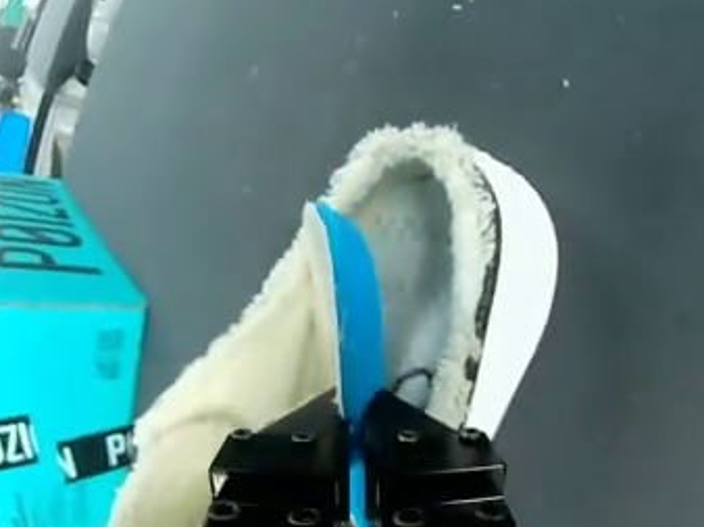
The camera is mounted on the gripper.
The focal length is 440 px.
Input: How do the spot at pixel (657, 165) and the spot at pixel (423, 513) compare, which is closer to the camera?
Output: the spot at pixel (423, 513)
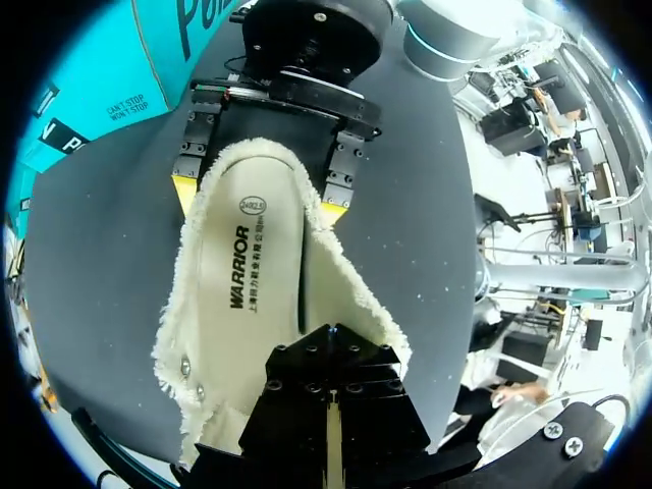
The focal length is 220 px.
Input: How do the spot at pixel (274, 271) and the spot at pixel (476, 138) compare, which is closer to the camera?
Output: the spot at pixel (274, 271)
